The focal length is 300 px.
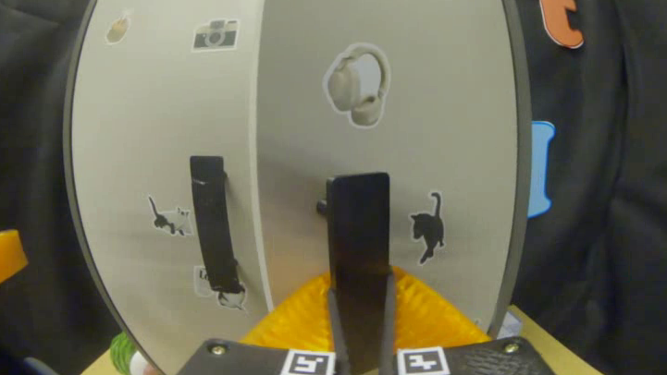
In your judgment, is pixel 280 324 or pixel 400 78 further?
pixel 400 78

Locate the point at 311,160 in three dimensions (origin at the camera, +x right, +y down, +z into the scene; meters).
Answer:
(-0.010, -0.013, 0.125)

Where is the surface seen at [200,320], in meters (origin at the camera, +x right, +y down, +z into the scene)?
(-0.086, 0.098, 0.158)

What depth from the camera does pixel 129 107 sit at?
0.416 ft

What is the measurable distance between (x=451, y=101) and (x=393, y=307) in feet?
0.36

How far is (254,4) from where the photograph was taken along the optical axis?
0.398 feet

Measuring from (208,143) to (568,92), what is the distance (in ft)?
1.67

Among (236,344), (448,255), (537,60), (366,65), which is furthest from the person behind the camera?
(537,60)

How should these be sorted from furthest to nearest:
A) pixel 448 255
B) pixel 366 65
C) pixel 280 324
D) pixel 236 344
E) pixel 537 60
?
pixel 537 60, pixel 448 255, pixel 366 65, pixel 280 324, pixel 236 344

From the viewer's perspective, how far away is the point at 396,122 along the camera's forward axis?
0.13 m

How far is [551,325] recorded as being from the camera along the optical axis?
44.8 centimetres

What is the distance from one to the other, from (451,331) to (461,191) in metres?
0.08

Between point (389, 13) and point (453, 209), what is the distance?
4.63 inches

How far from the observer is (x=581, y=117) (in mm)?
348

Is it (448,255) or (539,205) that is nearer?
(448,255)

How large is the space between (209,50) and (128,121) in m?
0.06

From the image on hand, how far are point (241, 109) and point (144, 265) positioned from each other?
119 millimetres

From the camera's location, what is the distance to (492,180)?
145 millimetres

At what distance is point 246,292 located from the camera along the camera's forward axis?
154 mm

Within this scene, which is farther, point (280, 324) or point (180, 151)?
point (180, 151)

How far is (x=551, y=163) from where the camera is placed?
1.214ft

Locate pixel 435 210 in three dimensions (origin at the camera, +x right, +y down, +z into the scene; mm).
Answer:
(51, 14, 143)

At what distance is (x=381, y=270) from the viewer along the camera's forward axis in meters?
0.12
